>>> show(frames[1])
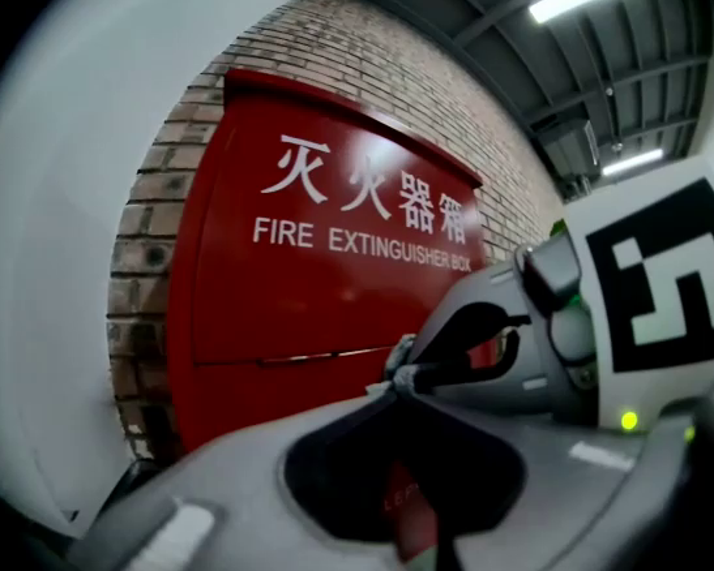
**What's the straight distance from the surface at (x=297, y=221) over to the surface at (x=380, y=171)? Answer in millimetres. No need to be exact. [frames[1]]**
about 99 mm

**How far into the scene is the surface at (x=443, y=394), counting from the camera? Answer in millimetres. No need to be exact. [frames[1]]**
about 108 mm

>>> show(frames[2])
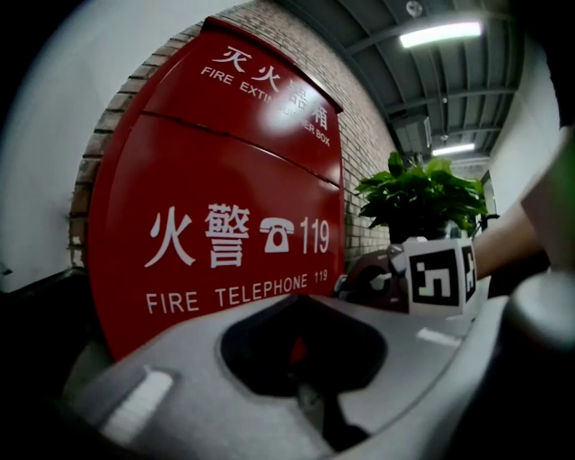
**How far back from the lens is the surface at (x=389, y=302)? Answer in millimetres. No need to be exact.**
about 148 mm

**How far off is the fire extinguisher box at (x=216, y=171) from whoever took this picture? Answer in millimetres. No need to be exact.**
about 110 mm

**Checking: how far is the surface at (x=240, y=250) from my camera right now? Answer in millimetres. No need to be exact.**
about 126 mm

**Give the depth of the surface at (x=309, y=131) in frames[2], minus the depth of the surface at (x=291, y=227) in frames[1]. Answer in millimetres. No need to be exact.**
60 mm

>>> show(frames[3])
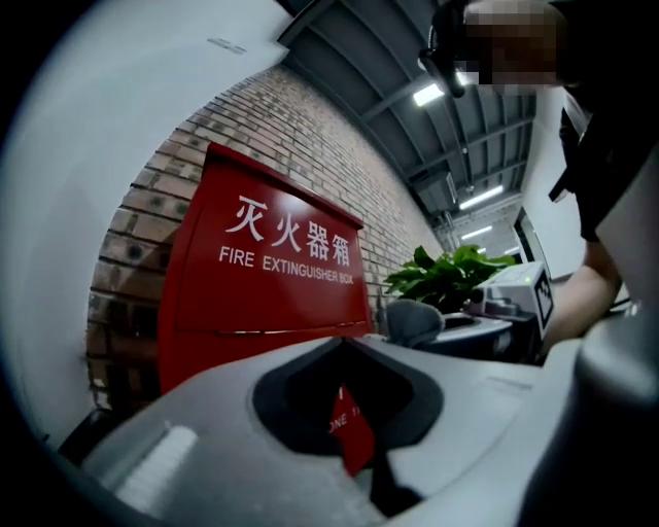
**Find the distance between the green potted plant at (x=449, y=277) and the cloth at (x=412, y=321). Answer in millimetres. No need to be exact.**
about 449 mm

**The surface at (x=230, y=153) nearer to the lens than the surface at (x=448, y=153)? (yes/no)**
yes

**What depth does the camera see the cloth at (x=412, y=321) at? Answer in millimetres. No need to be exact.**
about 109 mm

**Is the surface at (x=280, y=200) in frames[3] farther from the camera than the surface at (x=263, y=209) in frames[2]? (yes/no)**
yes

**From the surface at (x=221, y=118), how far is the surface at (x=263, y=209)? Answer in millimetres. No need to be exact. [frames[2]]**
about 109 mm

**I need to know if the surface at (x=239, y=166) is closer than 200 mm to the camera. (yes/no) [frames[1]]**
yes

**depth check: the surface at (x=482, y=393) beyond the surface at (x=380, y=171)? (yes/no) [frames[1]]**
no

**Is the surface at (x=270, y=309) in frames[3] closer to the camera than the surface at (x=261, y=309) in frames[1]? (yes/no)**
no

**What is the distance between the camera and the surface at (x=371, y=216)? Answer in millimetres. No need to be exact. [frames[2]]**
about 624 mm

